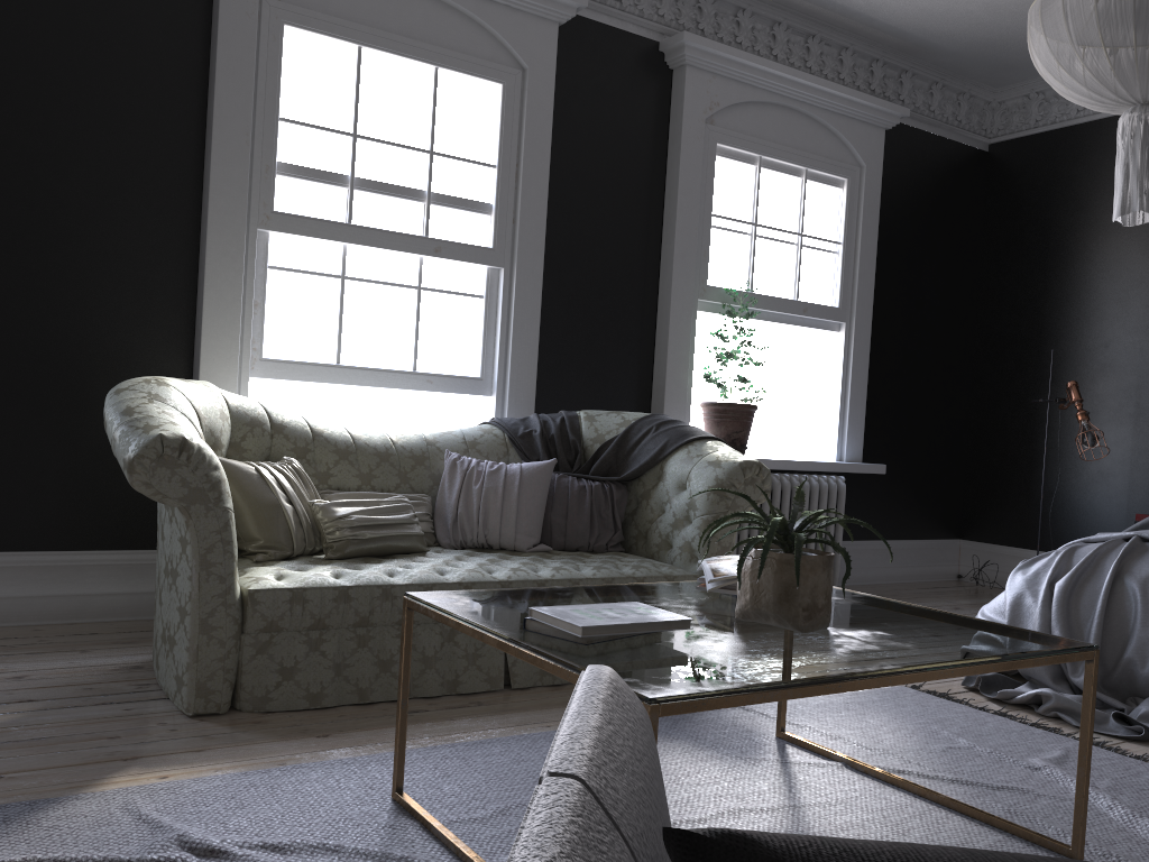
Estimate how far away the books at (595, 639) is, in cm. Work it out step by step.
Edge pixels: (524, 627), (657, 641)
Actual size ≈ 31.4 cm
Size in pixels = √((657 − 524)² + (641 − 627)²) = 134 px
Focal length ≈ 990 px
Distance = focal length × actual size ÷ size in pixels = 990 × 31.4 ÷ 134 = 232.0 cm
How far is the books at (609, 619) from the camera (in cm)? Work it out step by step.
Edge pixels: (538, 623), (685, 615)
Actual size ≈ 33.5 cm
Size in pixels = √((685 − 538)² + (623 − 615)²) = 147 px
Distance = focal length × actual size ÷ size in pixels = 990 × 33.5 ÷ 147 = 225.6 cm
